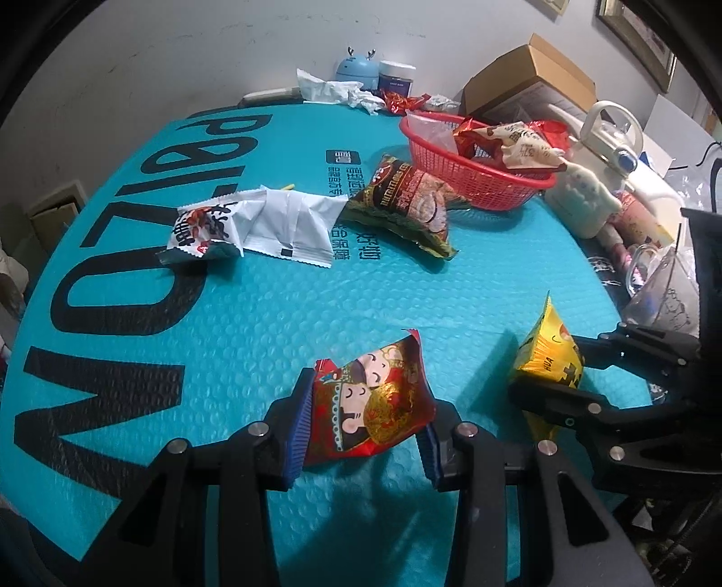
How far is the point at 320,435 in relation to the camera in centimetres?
10.0

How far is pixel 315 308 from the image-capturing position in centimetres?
16.5

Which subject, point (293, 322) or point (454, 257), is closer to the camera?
point (293, 322)

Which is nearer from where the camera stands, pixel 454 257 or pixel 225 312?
pixel 225 312

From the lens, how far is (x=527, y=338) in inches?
5.15

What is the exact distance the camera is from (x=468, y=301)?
0.601ft

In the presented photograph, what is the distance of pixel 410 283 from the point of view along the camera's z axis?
18.6 centimetres

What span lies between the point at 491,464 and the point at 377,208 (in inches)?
6.78

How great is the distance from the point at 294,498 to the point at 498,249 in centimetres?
23.8

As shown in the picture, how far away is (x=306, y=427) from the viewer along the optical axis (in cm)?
9.1

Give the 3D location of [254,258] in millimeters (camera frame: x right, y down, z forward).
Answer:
(-73, -33, 181)

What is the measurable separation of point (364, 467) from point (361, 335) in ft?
0.240

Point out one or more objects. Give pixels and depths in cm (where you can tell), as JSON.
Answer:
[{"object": "red snack packet", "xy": [375, 407], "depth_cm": 9.7}, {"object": "teal mat", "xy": [271, 339], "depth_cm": 15.0}, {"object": "green-brown packet", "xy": [406, 199], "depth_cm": 18.0}, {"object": "cardboard box", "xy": [533, 77]}, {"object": "red basket", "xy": [451, 167], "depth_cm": 20.8}]

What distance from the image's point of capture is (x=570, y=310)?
7.44 inches

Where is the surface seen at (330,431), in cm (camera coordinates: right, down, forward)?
(-1.1, 4.8, 9.9)

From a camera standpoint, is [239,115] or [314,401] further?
[239,115]

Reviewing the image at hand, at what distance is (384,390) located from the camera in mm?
99

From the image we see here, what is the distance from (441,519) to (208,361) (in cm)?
14.8
